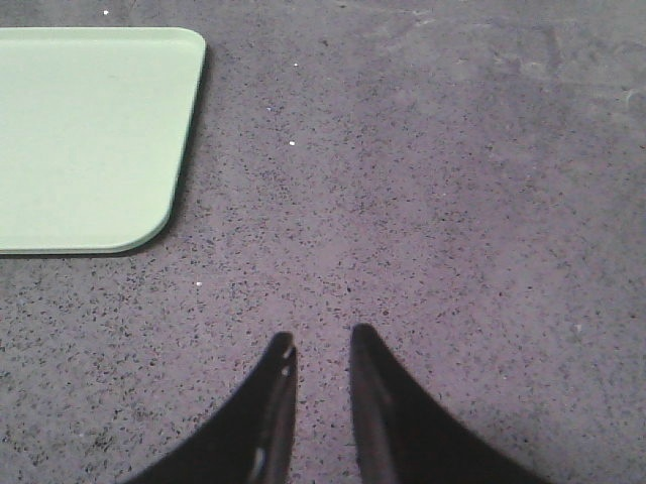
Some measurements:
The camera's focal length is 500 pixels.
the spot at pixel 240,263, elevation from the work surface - 0.0 cm.
